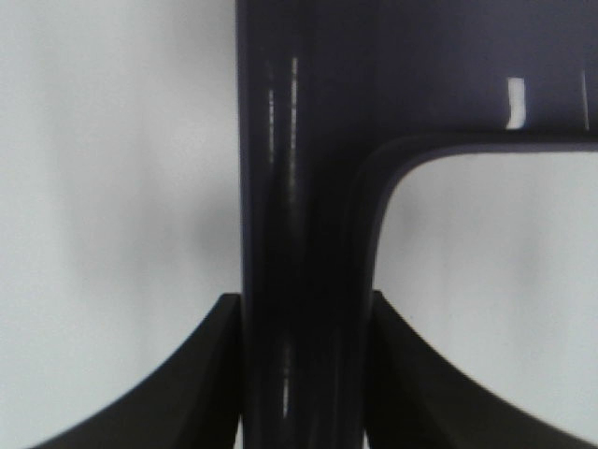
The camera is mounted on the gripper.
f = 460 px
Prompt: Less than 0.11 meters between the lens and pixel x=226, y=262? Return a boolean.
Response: false

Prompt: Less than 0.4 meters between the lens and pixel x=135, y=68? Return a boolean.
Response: true

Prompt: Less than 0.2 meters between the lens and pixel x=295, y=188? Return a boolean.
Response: true

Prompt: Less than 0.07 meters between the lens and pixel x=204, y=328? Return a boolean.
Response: false

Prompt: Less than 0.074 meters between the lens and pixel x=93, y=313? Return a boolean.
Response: false

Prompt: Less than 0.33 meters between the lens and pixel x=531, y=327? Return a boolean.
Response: true

